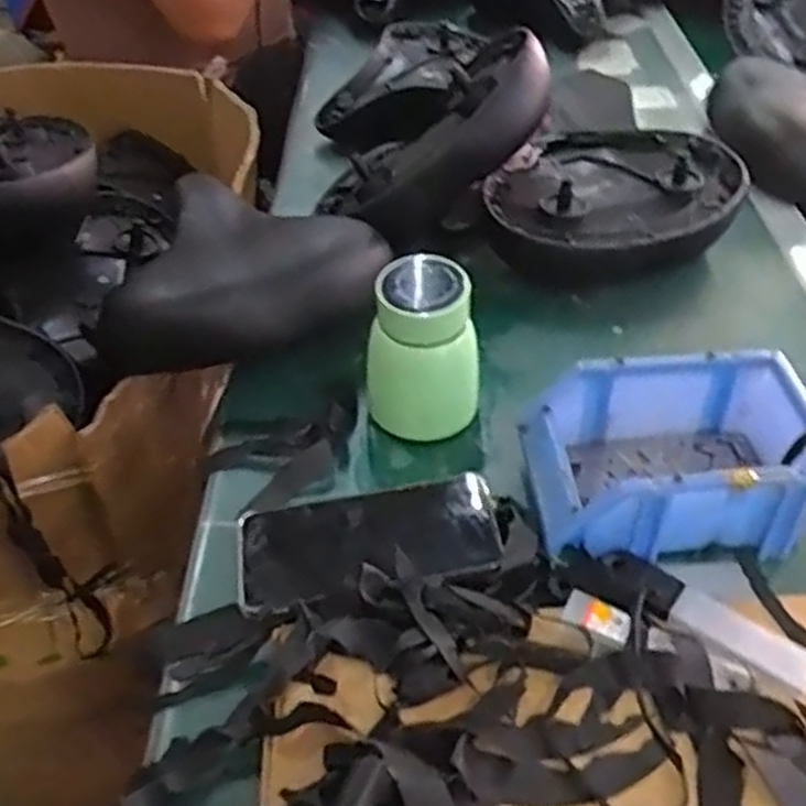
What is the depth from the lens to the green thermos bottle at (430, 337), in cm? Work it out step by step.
Opposite edges: (423, 253), (423, 443)
Real size across the view ≈ 13.6 cm
Apparent size = 443 − 253 = 190 px
Focal length ≈ 840 px
Distance = focal length × real size ÷ apparent size = 840 × 13.6 ÷ 190 = 60.1 cm
